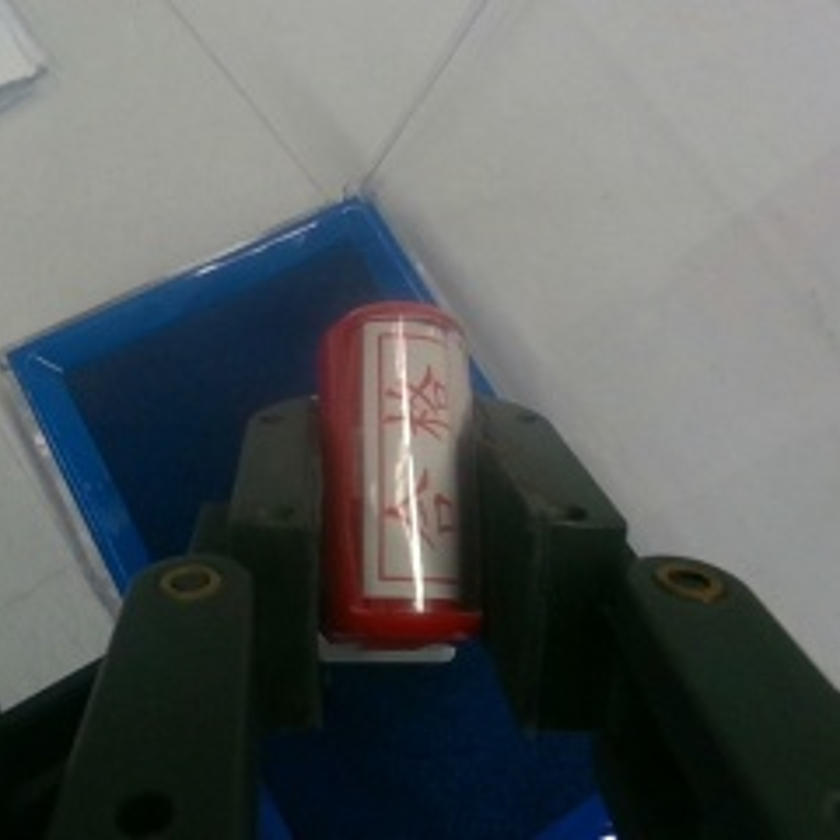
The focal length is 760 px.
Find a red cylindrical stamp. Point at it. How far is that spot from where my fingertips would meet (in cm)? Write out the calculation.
Where the fingertips would meet: pixel (384, 463), depth ≈ 11.2 cm
Red cylindrical stamp: pixel (393, 358), depth ≈ 9.7 cm
Forward = object depth − fingertip depth = 9.7 − 11.2 = -1.5 cm
Right of the fingertips ≈ 0.0 cm
Down from the fingertips ≈ -1.4 cm
Distance = √(forward² + right² + down²) = √((-1.5)² + 0.0² + (-1.4)²) = 2.1 cm
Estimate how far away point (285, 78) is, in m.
0.194
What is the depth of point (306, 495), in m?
0.082
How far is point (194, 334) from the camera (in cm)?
15.5
